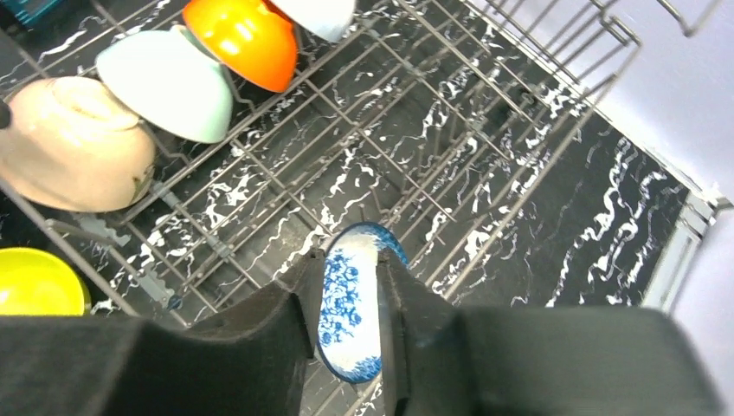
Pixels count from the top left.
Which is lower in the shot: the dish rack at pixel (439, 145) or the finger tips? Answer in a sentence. The finger tips are lower in the shot.
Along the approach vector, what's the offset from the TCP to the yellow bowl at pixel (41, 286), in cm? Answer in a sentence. The along-axis distance from the fingertips to the yellow bowl at pixel (41, 286) works out to 9.5 cm.
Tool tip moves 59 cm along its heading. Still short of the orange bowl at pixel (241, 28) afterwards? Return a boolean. false
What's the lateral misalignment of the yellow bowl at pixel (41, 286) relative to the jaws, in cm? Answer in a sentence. The lateral shift required before the jaws line up with the yellow bowl at pixel (41, 286) is 30.2 cm left.
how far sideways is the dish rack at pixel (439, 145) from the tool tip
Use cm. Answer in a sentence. In the left-right direction, the dish rack at pixel (439, 145) is displaced from the claw by 10.5 cm right.
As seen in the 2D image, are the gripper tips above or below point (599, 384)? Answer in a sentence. The gripper tips appear above point (599, 384) in the 2D image.
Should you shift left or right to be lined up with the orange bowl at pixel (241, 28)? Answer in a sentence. The side of the gripper that the orange bowl at pixel (241, 28) is on is the left.
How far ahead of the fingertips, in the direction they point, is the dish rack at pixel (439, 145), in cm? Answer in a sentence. The approach-axis offset between the TCP and the dish rack at pixel (439, 145) is 29.8 cm.
